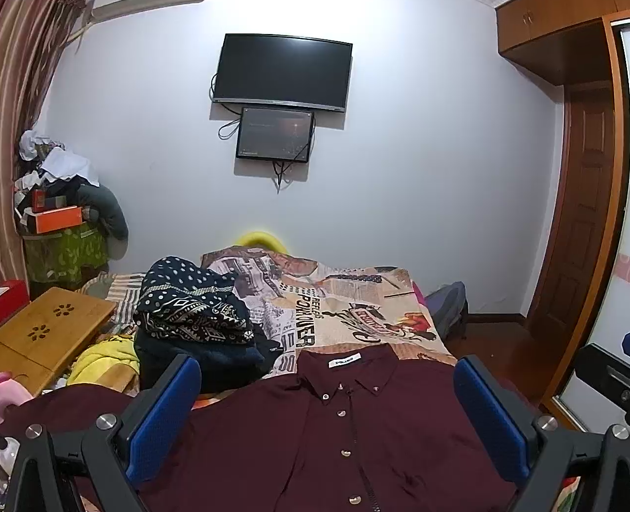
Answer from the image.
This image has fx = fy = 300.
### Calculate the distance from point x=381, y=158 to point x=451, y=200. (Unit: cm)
approximately 55 cm

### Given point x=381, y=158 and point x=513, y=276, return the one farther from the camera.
point x=513, y=276

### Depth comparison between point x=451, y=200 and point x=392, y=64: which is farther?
point x=451, y=200

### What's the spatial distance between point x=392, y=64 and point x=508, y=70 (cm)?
approximately 97 cm

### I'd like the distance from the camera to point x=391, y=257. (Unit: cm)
approximately 187 cm

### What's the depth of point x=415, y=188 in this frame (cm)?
approximately 176 cm

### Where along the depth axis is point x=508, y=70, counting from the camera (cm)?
approximately 158 cm

